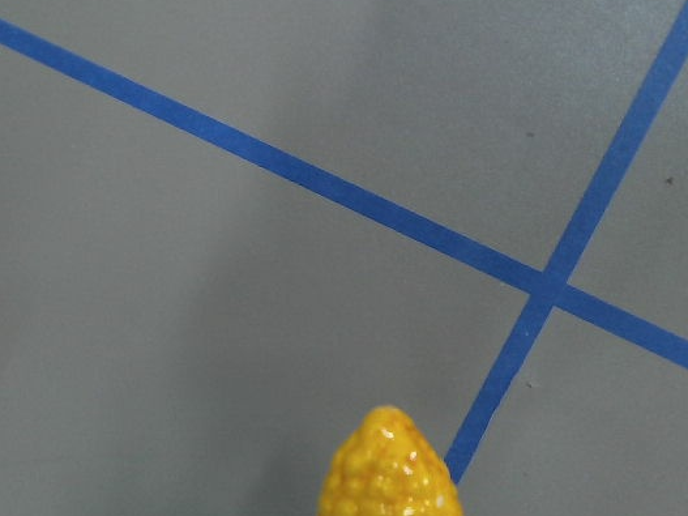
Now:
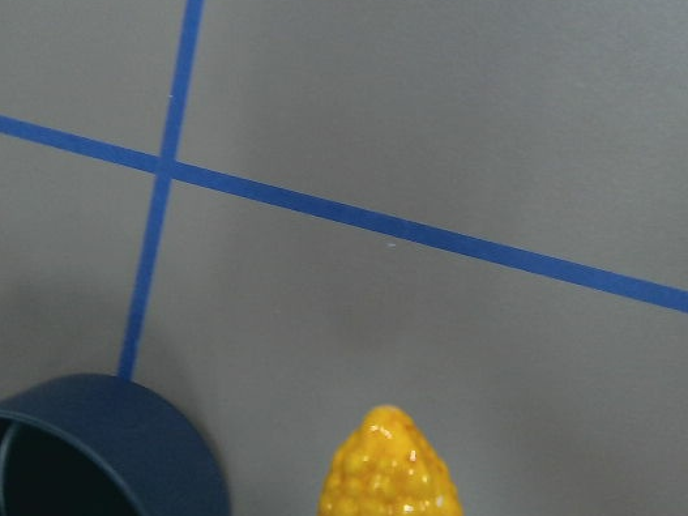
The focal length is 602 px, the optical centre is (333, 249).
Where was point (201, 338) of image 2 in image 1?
out of view
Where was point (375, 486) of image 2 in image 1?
moved
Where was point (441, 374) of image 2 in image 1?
out of view
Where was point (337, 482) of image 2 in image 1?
moved
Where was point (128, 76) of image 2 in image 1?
out of view
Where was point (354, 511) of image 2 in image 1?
moved
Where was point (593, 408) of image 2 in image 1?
[14, 247]
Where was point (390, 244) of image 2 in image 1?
out of view
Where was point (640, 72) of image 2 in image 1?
out of view
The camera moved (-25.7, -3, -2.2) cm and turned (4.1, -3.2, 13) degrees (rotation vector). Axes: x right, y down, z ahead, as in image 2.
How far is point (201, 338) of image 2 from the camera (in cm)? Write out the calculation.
Same point in image 1: out of view, so can't triangulate
Estimated depth ≈ 34.4 cm
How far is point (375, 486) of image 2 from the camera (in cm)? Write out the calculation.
Same point in image 1: it moved, so can't triangulate
Estimated depth ≈ 14.8 cm
